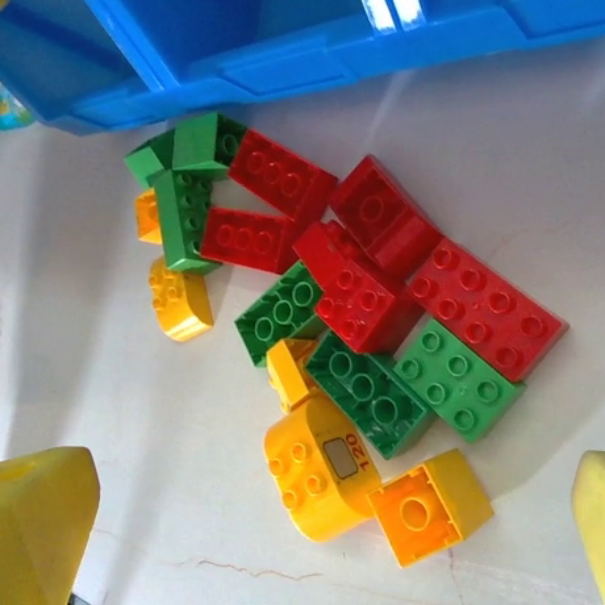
(1) From the wrist camera view, how far is the small orange cube at <430, 507> from the fingertips in centimeters? A rough figure will do. Return JSON.
Solution: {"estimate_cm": 13}
